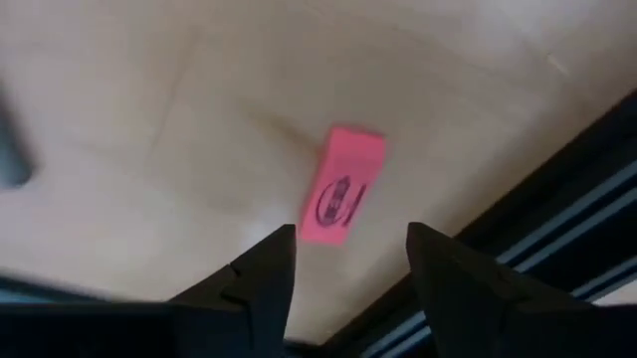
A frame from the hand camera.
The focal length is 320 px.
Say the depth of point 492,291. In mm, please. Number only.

62

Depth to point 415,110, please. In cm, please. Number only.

10.6

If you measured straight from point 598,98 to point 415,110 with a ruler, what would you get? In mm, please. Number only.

63

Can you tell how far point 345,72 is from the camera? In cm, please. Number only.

9.6

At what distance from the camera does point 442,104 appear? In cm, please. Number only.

10.6

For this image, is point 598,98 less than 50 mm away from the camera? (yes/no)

No.

